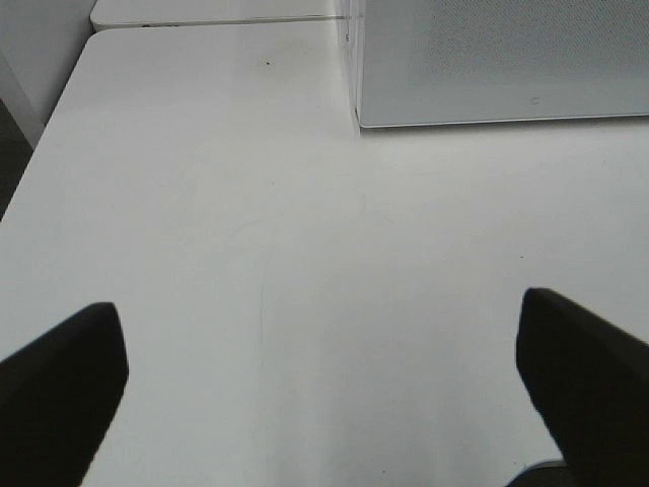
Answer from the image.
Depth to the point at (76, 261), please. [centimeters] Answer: 44.9
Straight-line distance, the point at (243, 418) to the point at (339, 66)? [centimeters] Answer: 43.5
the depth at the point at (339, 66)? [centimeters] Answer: 62.7
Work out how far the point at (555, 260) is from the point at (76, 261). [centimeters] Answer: 42.1
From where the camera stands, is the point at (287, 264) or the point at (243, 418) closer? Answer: point at (243, 418)
